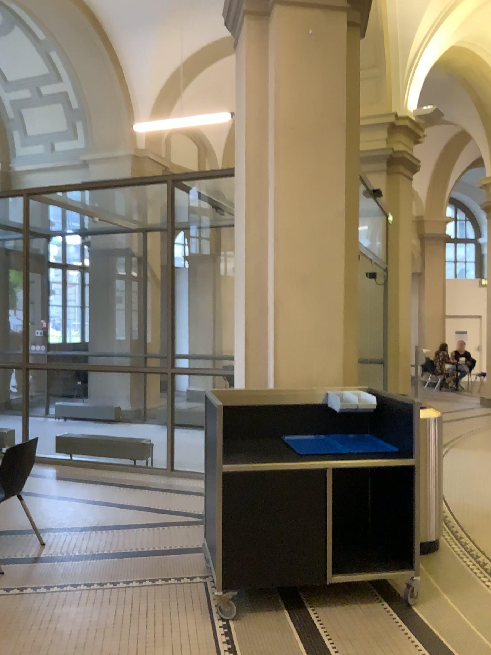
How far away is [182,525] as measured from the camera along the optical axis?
4588 millimetres

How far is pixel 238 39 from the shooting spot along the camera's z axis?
4.31 metres

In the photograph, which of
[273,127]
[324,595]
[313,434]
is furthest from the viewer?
[273,127]

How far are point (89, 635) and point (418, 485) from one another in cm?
205

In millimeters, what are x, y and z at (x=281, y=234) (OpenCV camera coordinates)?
(260, -666, 4109)

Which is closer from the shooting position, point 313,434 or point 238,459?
point 238,459

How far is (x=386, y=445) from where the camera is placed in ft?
12.1

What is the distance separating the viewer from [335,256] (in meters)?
4.16

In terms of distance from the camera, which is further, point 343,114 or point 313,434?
point 343,114

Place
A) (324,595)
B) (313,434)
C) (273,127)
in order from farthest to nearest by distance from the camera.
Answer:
(273,127) > (313,434) > (324,595)

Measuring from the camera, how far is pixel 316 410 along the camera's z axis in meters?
3.99

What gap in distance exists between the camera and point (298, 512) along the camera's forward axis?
330 centimetres

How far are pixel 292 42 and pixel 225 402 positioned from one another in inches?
103

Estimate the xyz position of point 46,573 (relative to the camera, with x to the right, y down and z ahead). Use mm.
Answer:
(-1284, 1591, 3701)

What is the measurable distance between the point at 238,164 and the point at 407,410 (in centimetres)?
218

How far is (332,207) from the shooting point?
13.7 feet

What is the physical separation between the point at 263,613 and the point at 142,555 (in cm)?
116

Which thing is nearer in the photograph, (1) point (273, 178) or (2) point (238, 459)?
(2) point (238, 459)

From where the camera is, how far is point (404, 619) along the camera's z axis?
3162 millimetres

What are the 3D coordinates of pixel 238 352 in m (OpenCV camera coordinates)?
(-0.05, 0.19, 4.36)

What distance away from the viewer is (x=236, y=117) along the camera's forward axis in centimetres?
433

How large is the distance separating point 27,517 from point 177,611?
68.1 inches

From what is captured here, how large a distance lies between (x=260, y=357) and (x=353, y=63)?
2.27 meters
